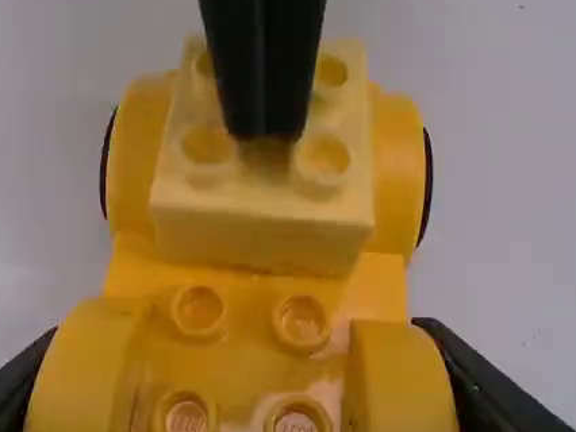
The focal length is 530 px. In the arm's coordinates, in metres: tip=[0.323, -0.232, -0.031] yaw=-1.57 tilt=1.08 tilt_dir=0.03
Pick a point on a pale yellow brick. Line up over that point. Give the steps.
Pale yellow brick: at (262, 230)
Where the gripper would land: (242, 351)
Gap right in the image ≈ 0.005 m
Gap up in the image ≈ 0.009 m
Image right, in the arm's axes = (cos(yaw), sin(yaw)) = (cos(-1.57), sin(-1.57)) = (0.001, -1.000)
Image up, in the arm's axes = (-sin(yaw), cos(yaw)) = (1.000, 0.001)
Move = gap right × image right + gap up × image up = 0.005 × (0.001, -1.000) + 0.009 × (1.000, 0.001) = (0.009, -0.005) m
Goal = tip + move = (0.323, -0.232) + (0.009, -0.005) = (0.332, -0.237) m
Length of the move = √(0.009² + (-0.005)²) = 0.010 m
Already lined up (within 0.02 m)? 0.010 < 0.02, so yes
